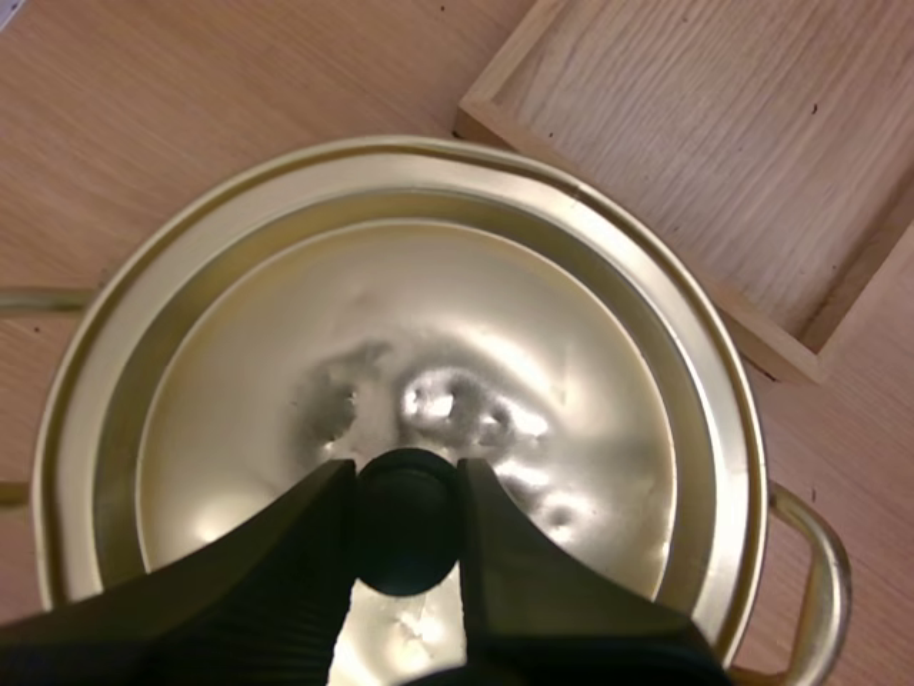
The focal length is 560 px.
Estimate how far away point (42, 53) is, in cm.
19.5
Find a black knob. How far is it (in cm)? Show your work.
Position in the image: (407, 522)
Edge pixels: (399, 596), (417, 449)
Span in pixels = sqrt((417 - 399)^2 + (596 - 449)^2) = 148 px
Physical span: about 3.0 cm
Depth = focal length * physical span / span in pixels = 560 * 3.0 / 148 = 11.4 cm
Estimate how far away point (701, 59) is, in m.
0.206
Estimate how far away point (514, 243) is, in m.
0.138
